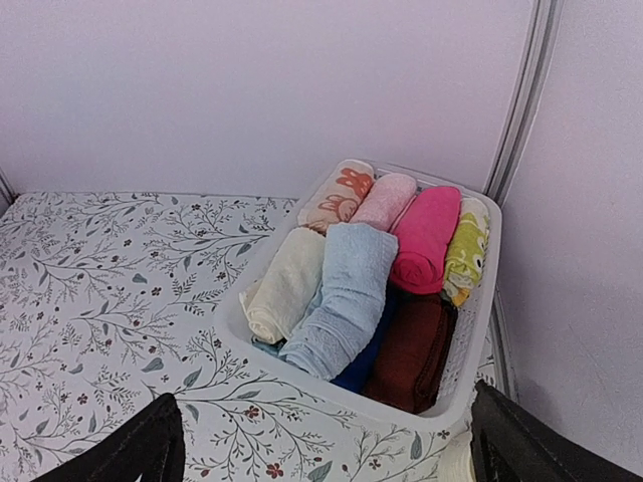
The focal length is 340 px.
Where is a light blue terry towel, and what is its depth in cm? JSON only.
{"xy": [336, 331], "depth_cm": 30.6}
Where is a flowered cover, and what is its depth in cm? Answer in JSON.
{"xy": [115, 280], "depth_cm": 49.2}
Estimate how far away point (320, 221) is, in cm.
41.5
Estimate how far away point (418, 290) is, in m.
0.39
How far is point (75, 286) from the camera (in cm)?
48.2
